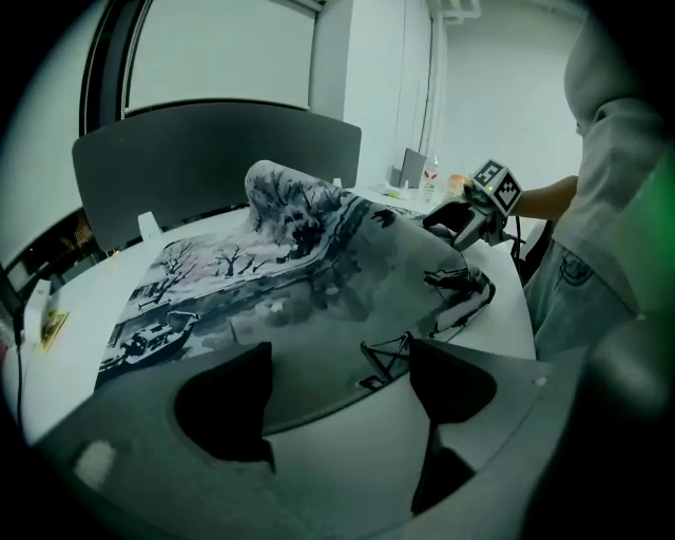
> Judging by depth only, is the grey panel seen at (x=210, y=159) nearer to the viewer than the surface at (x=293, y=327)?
No
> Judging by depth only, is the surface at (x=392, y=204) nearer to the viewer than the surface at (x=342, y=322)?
No
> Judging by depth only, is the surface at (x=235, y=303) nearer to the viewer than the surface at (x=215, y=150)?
Yes
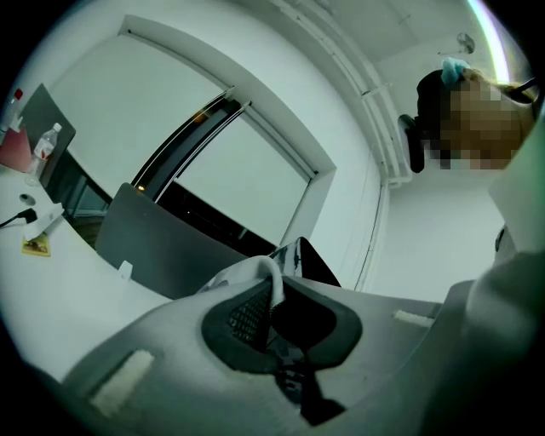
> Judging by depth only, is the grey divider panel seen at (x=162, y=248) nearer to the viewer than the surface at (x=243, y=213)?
Yes
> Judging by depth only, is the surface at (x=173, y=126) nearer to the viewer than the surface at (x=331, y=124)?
Yes
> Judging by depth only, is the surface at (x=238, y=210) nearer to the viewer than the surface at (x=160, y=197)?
No
